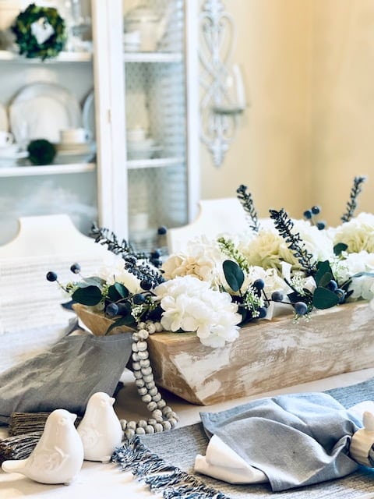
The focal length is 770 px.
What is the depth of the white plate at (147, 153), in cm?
318.2
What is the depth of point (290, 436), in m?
1.10
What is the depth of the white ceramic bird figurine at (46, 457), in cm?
103.1
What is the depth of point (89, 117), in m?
3.08
